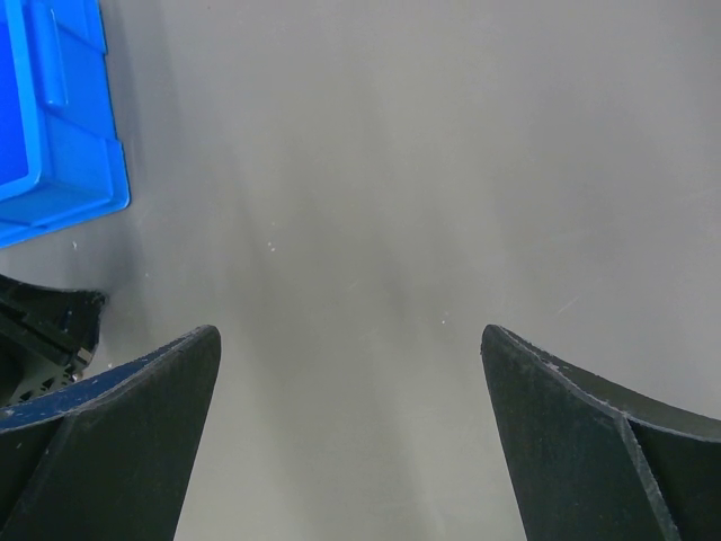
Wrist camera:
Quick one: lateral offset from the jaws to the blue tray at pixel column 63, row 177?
left 0.195 m
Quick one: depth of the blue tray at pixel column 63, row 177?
0.293 m
